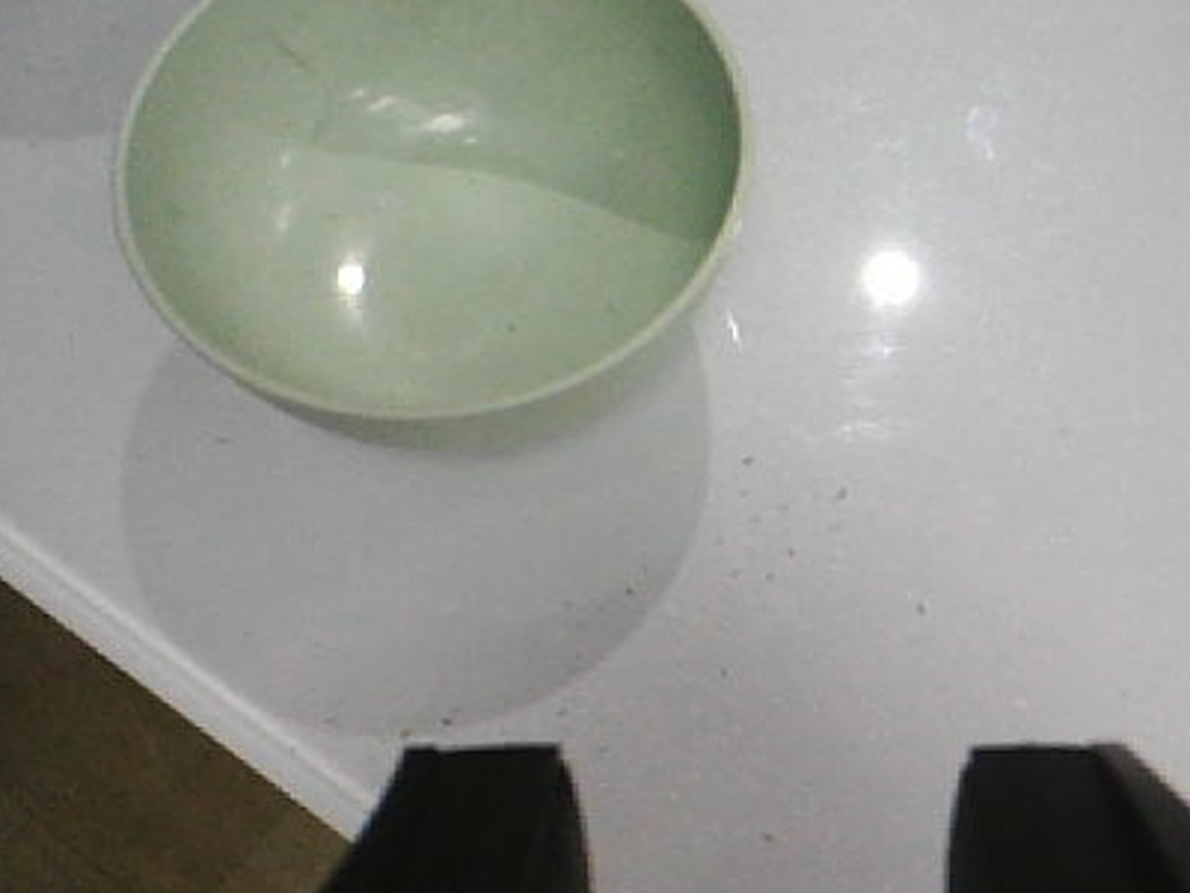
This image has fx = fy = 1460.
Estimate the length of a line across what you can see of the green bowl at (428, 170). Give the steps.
Actual size ~ 12.8 cm
Opposite edges: (120, 166), (740, 166)
Size in the image = 740 - 120 = 620 px
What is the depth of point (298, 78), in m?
0.343
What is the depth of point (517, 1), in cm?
34.7
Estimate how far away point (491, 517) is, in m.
0.338
